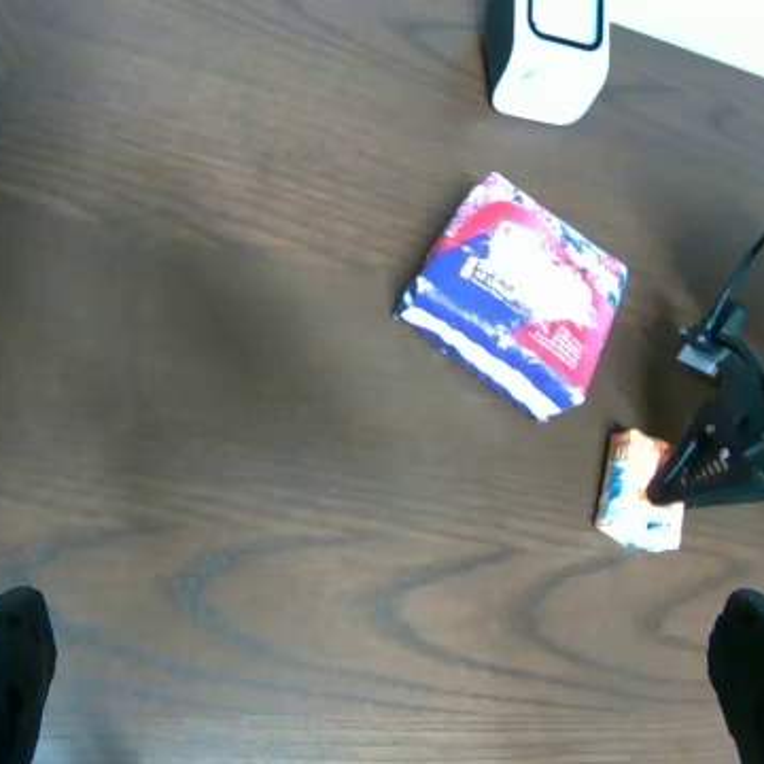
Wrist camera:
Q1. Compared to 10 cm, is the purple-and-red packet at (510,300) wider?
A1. yes

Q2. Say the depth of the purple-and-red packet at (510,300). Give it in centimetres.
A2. around 46.1 cm

